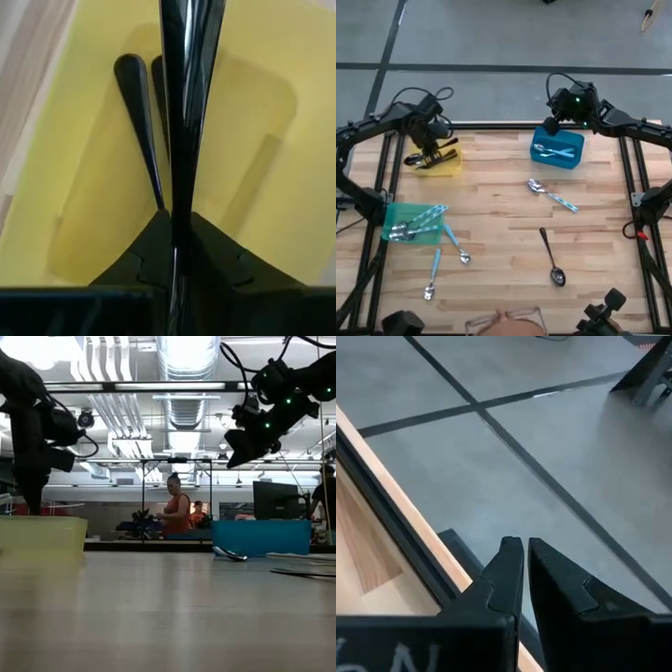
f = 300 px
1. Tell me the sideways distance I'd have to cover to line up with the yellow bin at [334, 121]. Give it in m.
0.100 meters to the right
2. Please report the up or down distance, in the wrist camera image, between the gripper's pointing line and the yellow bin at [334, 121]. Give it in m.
0.022 meters up
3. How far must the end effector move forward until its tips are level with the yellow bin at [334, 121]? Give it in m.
approx. 0.083 meters
